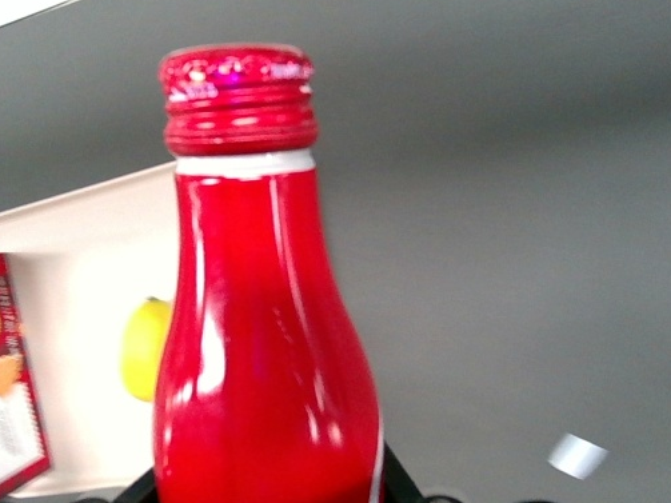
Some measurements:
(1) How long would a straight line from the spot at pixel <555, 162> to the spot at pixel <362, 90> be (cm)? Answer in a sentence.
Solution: The spot at pixel <362, 90> lies at a distance from the spot at pixel <555, 162> of about 14.8 centimeters.
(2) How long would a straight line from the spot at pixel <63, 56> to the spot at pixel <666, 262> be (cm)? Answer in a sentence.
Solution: The spot at pixel <666, 262> lies at a distance from the spot at pixel <63, 56> of about 49.6 centimeters.
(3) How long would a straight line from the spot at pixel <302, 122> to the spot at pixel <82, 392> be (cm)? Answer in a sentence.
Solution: The spot at pixel <82, 392> lies at a distance from the spot at pixel <302, 122> of about 44.4 centimeters.
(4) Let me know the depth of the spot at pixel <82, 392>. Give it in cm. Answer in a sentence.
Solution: In this image, the depth of the spot at pixel <82, 392> is roughly 44.5 centimeters.
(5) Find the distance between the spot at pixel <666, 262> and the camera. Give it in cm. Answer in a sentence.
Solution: The distance from the camera to the spot at pixel <666, 262> is 36.1 centimeters.
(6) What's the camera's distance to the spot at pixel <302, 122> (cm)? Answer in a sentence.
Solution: The z-distance from the camera to the spot at pixel <302, 122> is 9.1 centimeters.
